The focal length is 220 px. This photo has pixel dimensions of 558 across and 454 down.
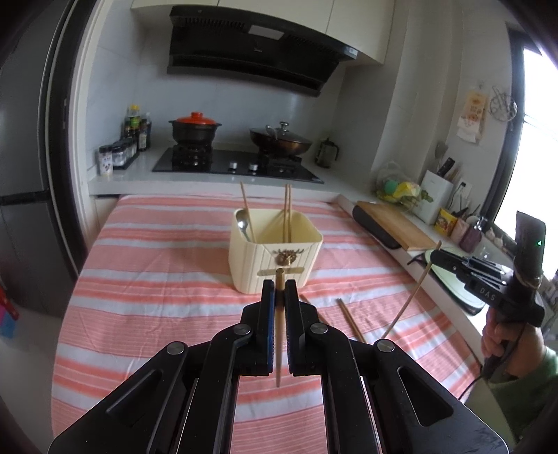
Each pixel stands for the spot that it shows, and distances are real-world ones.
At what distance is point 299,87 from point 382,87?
0.476m

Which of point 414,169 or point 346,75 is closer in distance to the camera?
point 414,169

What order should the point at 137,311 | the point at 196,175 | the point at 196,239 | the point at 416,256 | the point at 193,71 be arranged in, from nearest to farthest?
the point at 137,311
the point at 196,239
the point at 416,256
the point at 196,175
the point at 193,71

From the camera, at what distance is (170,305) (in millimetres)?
339

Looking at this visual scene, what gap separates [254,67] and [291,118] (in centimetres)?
41.2

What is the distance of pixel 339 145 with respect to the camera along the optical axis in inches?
48.82

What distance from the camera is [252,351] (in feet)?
0.226

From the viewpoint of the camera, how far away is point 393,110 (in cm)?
85.4

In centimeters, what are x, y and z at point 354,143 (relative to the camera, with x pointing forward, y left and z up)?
(111.3, -44.8, 50.5)

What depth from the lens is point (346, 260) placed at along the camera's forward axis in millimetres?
579

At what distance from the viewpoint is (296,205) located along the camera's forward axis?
815 mm

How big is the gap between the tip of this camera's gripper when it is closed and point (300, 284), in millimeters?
330

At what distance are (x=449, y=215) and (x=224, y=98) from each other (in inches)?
53.14

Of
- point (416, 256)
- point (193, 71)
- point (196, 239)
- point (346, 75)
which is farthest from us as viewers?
point (346, 75)

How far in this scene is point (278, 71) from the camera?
0.929 m

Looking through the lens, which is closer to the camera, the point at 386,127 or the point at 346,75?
the point at 386,127

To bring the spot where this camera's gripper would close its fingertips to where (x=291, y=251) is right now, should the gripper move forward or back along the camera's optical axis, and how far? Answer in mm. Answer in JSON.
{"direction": "forward", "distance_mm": 251}

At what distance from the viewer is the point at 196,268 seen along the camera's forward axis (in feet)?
1.418

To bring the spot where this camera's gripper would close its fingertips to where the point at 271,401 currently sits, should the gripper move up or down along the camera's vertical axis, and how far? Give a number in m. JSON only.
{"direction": "down", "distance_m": 0.209}

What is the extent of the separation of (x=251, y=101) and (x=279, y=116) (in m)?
0.199

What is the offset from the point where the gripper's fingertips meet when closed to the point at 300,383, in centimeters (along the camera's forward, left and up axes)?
(14.1, -3.7, -20.0)

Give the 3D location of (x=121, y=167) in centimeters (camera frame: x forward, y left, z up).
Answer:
(67.0, 62.2, 25.6)

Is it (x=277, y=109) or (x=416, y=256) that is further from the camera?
(x=277, y=109)

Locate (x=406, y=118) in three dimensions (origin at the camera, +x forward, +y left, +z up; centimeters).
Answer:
(89.4, -70.2, 61.1)

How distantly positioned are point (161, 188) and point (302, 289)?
0.564m

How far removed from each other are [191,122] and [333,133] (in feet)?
2.997

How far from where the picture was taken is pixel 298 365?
0.210ft
